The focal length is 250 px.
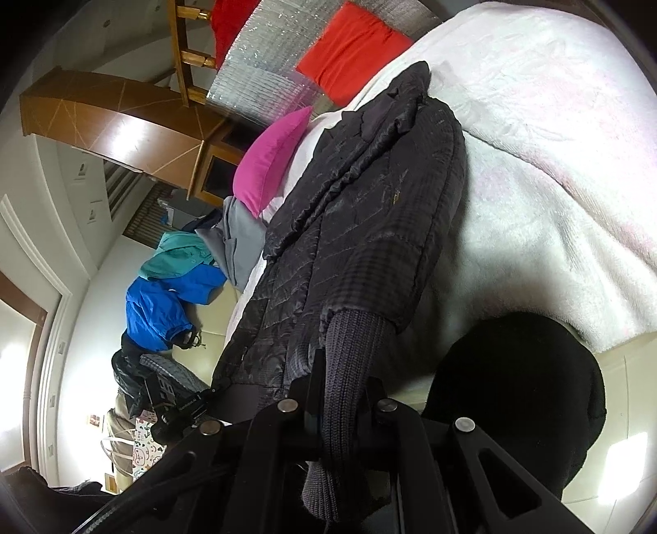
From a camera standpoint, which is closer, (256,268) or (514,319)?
(514,319)

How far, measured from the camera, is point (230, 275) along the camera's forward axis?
94.0 centimetres

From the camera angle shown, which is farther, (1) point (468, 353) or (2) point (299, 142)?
(2) point (299, 142)

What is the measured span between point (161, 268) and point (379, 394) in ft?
3.722

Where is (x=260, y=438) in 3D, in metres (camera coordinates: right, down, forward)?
(-0.021, 0.043, 0.062)

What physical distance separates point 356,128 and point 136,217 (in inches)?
171.68

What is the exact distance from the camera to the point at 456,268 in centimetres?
17.7

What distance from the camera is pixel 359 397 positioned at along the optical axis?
8.5cm

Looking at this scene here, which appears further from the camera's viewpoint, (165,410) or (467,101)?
(165,410)

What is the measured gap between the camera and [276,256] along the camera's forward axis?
0.516 meters

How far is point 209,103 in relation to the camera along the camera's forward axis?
2.860ft

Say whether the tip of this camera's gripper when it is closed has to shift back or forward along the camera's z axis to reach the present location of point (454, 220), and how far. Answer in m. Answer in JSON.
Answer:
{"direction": "forward", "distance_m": 0.062}

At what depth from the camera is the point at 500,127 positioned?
0.159m

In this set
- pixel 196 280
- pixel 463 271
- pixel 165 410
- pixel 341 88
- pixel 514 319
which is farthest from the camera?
pixel 196 280

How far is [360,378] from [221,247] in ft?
3.378

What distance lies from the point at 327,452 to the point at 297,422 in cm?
1.4

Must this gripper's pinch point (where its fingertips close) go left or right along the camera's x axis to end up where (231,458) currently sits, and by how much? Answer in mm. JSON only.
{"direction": "left", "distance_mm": 33}

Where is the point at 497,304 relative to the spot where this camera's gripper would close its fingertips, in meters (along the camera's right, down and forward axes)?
(0.105, -0.027, 0.010)

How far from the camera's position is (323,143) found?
565mm

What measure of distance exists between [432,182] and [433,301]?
88 mm

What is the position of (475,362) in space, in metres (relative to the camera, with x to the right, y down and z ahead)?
(0.086, 0.045, 0.131)

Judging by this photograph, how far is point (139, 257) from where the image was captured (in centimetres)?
305.2

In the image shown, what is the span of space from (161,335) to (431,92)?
39.63 inches

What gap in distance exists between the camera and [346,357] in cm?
9.5

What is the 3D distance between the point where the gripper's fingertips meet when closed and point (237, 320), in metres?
0.794

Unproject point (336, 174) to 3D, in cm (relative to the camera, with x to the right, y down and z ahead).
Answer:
(0.4, -16.7, 34.3)

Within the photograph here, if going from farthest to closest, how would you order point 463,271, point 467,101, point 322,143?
point 322,143 > point 467,101 > point 463,271
